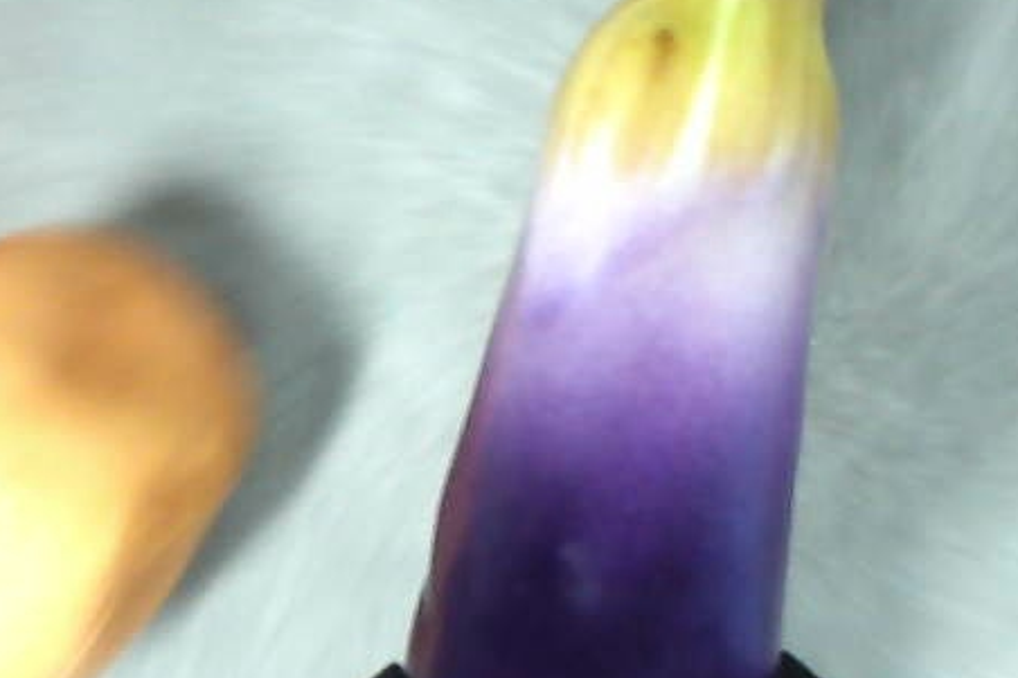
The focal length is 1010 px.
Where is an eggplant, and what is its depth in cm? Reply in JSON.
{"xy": [622, 591], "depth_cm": 9.5}
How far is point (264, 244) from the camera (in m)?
0.17
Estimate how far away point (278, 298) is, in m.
0.17
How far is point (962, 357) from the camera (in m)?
0.16
